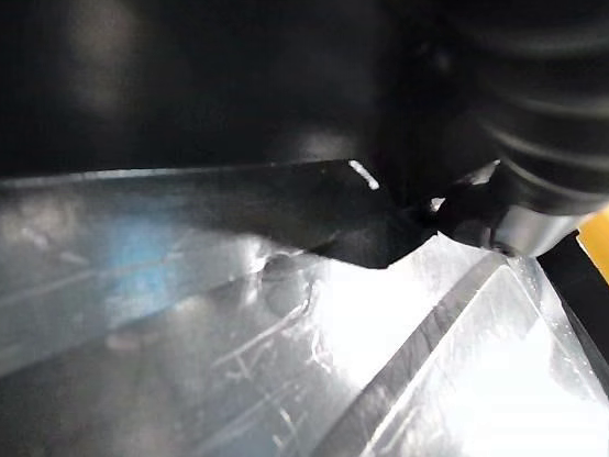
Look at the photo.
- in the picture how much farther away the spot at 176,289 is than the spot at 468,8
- approximately 0.8 inches
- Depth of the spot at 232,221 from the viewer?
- approximately 2.9 inches
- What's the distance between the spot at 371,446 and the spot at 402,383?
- approximately 0.7 inches
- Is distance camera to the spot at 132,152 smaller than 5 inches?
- yes
